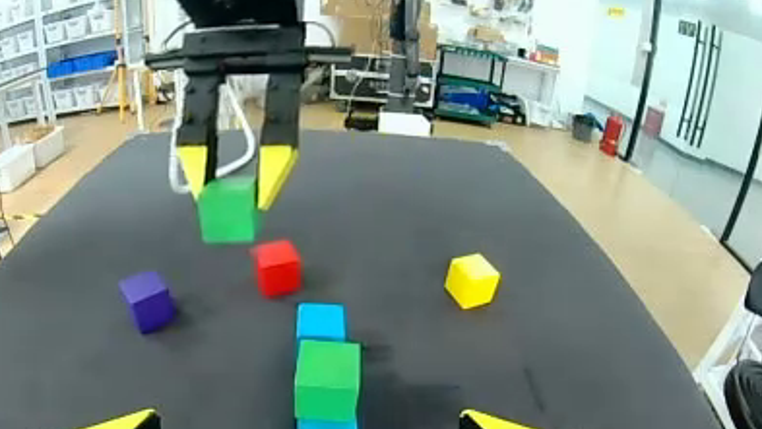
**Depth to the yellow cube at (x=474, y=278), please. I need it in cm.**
30.5 cm

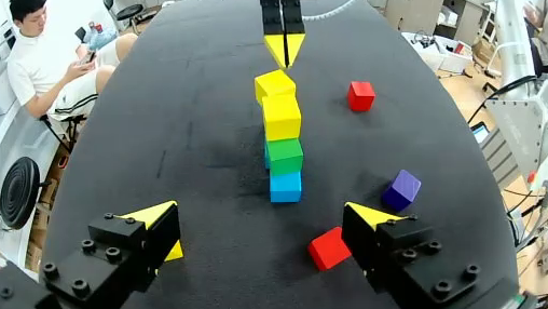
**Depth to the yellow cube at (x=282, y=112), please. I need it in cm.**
19.5 cm

